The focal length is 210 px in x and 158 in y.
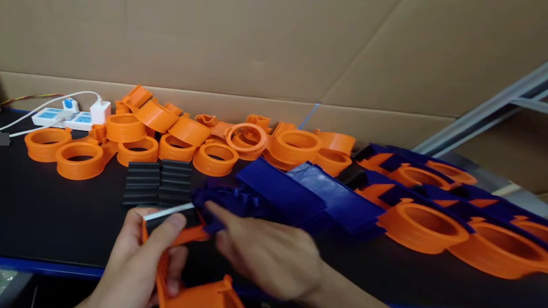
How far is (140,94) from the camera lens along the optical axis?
37.2cm

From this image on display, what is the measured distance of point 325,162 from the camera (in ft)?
1.808

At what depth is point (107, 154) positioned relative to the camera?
32.4 centimetres

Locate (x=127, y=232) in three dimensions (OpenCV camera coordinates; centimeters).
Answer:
(-13.2, 10.6, 18.3)

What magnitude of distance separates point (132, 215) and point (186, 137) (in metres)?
0.217

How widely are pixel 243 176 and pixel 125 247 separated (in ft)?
0.751

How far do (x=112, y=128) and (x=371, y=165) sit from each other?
1.946ft

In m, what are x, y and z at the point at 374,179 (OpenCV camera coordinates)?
(0.152, 0.055, 0.504)

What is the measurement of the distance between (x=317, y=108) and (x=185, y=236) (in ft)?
1.544

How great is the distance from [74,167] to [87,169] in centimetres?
2.2

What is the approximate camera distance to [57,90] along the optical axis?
12.48 inches

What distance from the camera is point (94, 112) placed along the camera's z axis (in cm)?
32.0

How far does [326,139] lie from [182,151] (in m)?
0.312

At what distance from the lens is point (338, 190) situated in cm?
42.5

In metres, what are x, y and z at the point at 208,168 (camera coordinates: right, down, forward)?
(-0.111, 0.038, 0.402)

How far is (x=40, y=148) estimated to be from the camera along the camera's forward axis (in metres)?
0.240

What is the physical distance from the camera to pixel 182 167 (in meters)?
0.364

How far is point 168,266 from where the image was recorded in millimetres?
199
